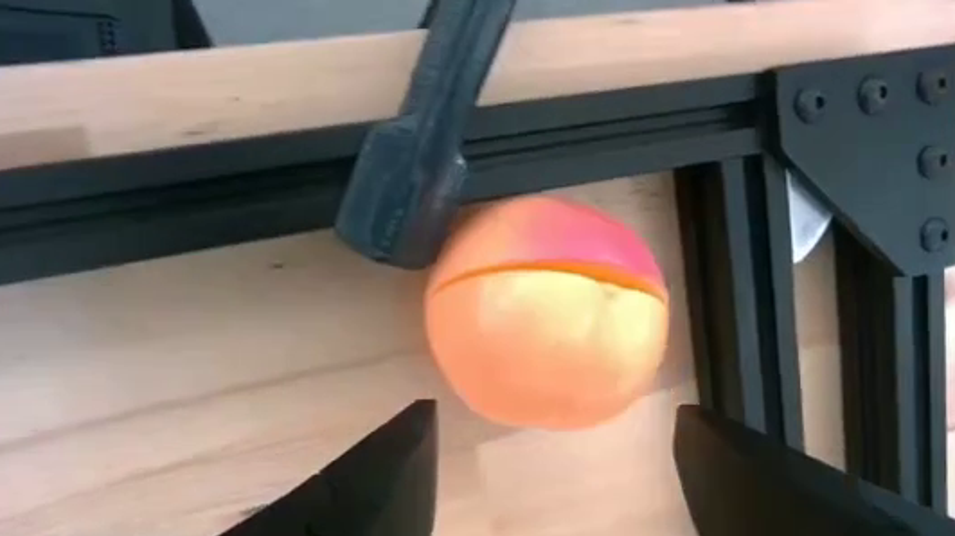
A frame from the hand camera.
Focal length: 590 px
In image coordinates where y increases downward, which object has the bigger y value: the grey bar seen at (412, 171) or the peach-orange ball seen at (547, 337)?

the peach-orange ball

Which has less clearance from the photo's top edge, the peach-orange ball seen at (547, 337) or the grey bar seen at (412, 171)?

the grey bar

